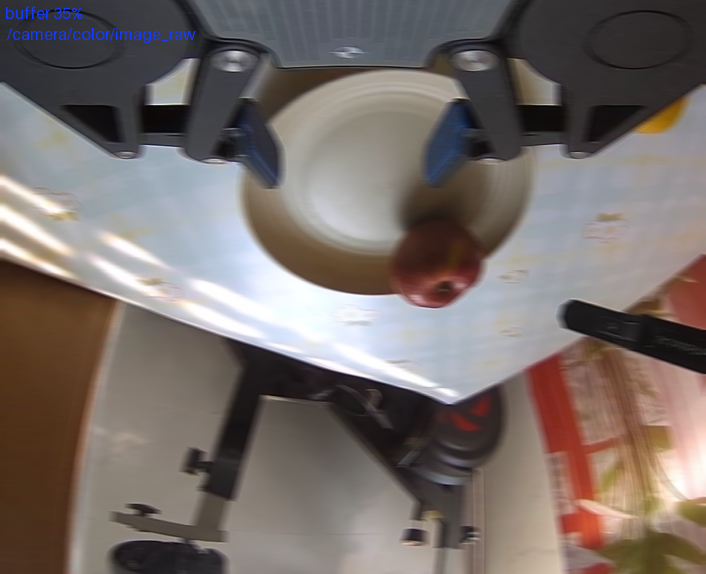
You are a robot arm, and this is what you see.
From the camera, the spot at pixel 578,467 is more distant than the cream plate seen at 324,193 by 42.5 centimetres.
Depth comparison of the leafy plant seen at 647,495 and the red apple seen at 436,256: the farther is the leafy plant.
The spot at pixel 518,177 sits 25.9 centimetres from the camera.
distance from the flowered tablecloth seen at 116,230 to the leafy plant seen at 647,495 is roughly 90.6 centimetres
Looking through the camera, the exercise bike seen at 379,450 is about 88.5 centimetres away.
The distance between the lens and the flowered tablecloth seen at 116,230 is 30.4 centimetres.
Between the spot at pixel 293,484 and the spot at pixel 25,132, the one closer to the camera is the spot at pixel 25,132.
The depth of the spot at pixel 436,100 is 22.6 centimetres.
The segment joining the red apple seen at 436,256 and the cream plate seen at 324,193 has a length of 9.0 centimetres.
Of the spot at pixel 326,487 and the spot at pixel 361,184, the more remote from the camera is the spot at pixel 326,487.
